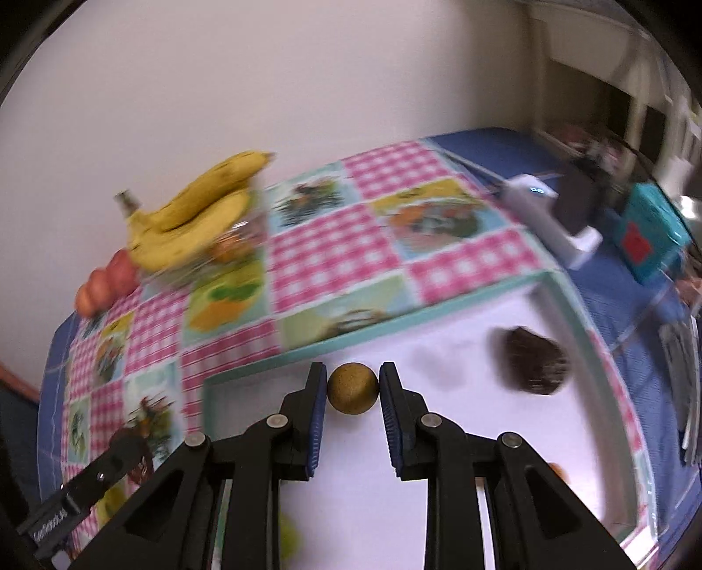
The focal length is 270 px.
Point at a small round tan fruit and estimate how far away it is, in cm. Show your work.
Location: (352, 388)
Edge pixels: (352, 362), (352, 415)
Size in the image = 415 - 362 = 53 px
Real size: about 2.3 cm
Depth = focal length * real size / size in the image = 270 * 2.3 / 53 = 11.7 cm
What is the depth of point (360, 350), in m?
0.187
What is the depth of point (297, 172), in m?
0.363
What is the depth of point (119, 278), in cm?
30.7
